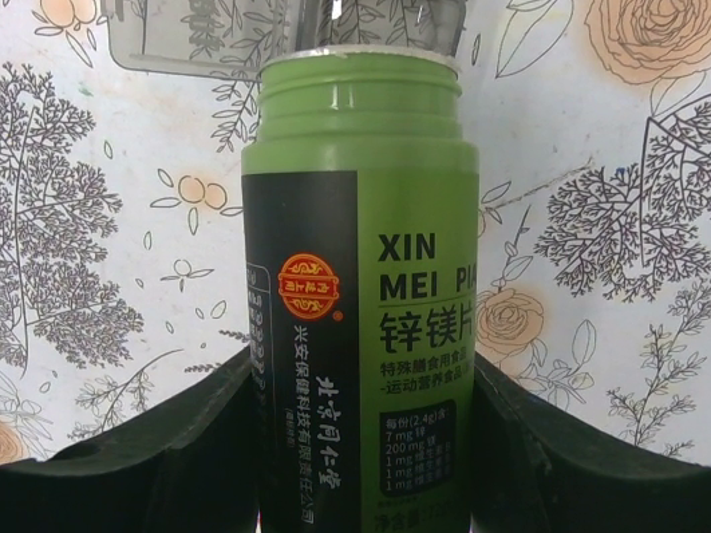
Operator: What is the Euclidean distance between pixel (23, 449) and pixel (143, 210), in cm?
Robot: around 16.1 cm
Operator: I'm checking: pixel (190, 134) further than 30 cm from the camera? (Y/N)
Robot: N
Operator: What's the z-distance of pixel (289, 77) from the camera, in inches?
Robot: around 3.7 in
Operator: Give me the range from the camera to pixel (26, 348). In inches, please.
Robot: around 8.7 in
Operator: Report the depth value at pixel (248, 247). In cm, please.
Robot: around 10.4 cm
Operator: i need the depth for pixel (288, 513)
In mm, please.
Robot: around 102 mm
